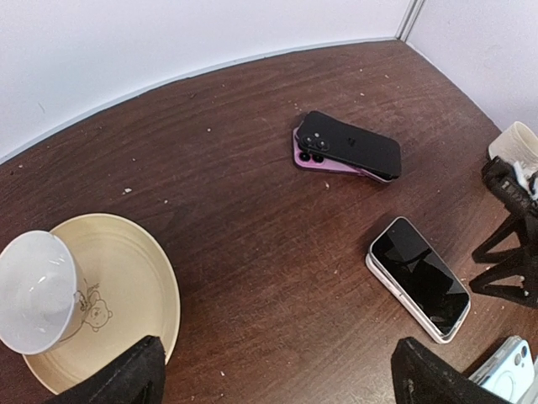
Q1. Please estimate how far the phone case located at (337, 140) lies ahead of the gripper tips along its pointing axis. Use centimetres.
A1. About 31 centimetres.

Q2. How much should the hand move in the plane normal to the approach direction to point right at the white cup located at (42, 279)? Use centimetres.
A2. 25 centimetres to the left; 7 centimetres down.

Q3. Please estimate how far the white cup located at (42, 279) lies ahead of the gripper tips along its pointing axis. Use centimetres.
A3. About 11 centimetres.

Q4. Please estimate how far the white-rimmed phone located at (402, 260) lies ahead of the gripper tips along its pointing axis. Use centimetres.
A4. About 19 centimetres.

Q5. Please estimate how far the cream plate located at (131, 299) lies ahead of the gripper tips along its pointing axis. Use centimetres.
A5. About 13 centimetres.

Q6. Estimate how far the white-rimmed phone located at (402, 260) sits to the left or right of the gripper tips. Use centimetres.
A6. 14 centimetres to the right.

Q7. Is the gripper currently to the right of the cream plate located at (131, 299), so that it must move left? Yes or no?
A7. Yes.

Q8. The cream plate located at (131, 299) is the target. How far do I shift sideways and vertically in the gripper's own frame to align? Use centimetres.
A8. 15 centimetres to the left; 10 centimetres down.

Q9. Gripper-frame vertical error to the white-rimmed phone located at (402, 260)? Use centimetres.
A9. 9 centimetres down.

